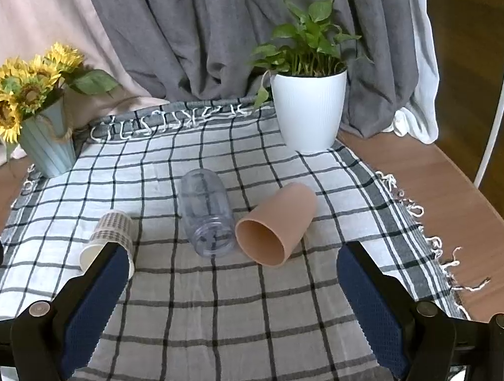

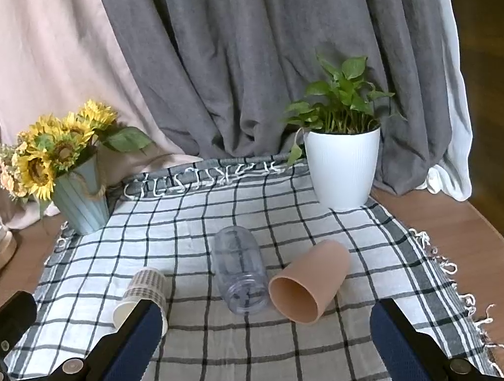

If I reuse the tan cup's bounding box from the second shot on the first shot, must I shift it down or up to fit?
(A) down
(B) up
(B) up
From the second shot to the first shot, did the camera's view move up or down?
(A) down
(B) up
(A) down
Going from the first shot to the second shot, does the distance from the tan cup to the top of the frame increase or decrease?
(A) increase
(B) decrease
(A) increase
